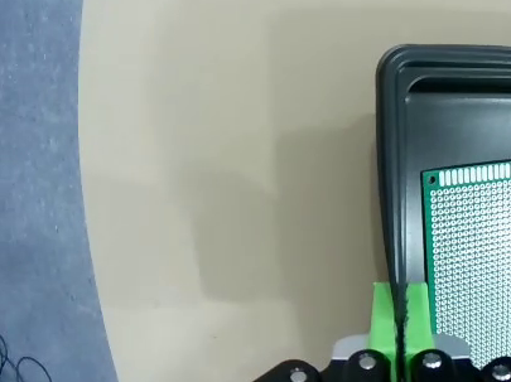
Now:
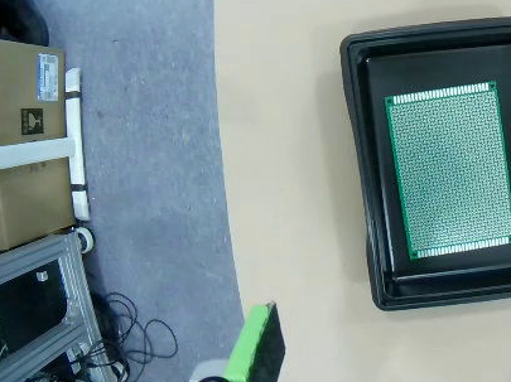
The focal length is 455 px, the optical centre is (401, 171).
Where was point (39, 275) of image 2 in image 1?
out of view
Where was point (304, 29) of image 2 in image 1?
[272, 26]
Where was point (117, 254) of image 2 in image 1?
out of view
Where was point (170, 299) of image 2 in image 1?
[41, 334]
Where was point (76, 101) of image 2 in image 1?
out of view
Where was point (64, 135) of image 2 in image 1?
out of view
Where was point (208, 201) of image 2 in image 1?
[78, 223]
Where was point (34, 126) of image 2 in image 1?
out of view
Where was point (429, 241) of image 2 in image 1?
out of view
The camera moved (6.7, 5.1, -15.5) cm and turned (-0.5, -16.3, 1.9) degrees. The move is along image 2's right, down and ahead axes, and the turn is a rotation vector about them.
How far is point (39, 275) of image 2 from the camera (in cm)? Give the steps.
Match in image 1: out of view, so can't triangulate
Depth by eye ≈ 99.2 cm
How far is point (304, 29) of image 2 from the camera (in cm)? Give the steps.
Match in image 1: (272, 26)
Lens distortion: too large to triangulate
Depth by eye ≈ 31.3 cm
